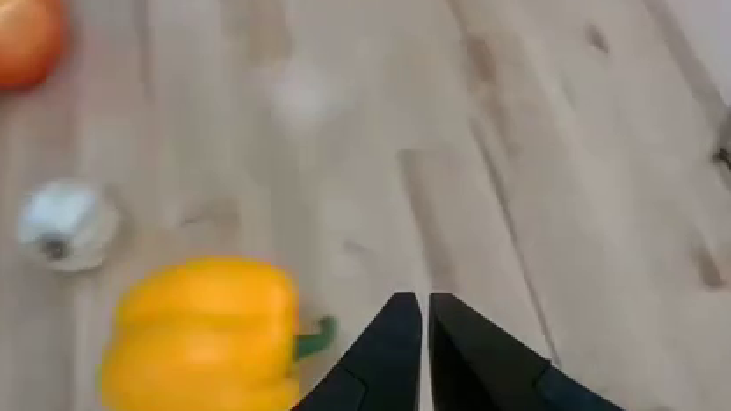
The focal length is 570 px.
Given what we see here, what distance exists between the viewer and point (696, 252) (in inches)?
10.47

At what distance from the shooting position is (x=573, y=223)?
0.280 metres

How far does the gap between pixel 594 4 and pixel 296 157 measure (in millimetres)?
198

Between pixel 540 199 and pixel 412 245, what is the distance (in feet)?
0.226

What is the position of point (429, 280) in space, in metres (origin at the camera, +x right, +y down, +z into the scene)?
(0.031, 0.036, 0.276)

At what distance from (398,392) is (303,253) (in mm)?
226

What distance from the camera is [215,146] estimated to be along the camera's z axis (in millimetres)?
326

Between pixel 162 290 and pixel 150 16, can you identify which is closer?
pixel 162 290

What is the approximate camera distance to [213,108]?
0.337 m

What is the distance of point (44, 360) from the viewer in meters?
0.282

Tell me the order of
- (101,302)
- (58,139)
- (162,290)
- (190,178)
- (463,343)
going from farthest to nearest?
(58,139) → (190,178) → (101,302) → (162,290) → (463,343)

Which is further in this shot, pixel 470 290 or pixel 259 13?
pixel 259 13

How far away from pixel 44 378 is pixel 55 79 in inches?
7.32

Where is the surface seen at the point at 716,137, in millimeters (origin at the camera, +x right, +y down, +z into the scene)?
(181, -35, 291)

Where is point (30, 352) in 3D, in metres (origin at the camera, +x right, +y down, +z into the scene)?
(-0.165, 0.073, 0.284)

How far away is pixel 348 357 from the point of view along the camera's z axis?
0.253 feet

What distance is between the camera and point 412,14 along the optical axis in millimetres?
351

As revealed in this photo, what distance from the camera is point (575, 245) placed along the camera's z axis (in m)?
0.275

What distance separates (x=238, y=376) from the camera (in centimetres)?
20.3

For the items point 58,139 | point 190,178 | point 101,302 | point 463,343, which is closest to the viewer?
point 463,343

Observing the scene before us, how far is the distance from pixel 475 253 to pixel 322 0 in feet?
0.628

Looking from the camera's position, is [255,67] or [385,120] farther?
[255,67]

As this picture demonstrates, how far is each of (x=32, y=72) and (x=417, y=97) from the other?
0.226 meters
